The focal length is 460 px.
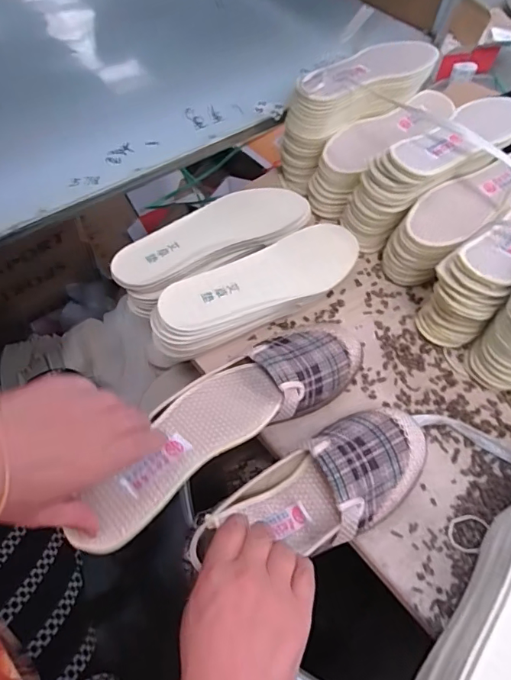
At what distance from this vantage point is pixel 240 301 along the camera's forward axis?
48.5 cm

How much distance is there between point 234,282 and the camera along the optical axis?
1.632 ft

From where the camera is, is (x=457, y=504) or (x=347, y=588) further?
(x=347, y=588)

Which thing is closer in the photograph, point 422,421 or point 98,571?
point 422,421

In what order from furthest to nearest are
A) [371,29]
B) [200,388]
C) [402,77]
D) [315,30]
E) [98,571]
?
[315,30], [98,571], [371,29], [402,77], [200,388]

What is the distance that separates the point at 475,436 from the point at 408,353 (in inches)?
4.15

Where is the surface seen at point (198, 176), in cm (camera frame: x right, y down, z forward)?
(-16.8, -47.3, 127.2)

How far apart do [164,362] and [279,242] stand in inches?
12.21

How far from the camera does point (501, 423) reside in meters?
0.500

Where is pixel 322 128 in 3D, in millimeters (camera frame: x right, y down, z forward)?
(81, -266, 561)

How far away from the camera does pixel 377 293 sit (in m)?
0.573

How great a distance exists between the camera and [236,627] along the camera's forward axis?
0.922 feet

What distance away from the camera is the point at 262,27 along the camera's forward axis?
1.012 m

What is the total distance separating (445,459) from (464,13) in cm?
188.4

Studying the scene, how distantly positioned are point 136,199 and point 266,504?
3.225 ft

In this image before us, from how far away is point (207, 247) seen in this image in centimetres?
51.2

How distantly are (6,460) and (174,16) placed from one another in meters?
1.081

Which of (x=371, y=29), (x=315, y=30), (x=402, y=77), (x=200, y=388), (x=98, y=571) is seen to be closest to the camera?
(x=200, y=388)

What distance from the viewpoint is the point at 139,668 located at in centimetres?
83.9

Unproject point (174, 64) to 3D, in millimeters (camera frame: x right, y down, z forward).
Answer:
(-214, -717, 1120)

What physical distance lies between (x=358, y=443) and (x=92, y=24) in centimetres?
105.8

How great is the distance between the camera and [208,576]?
299 mm

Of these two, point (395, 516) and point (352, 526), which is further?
point (395, 516)
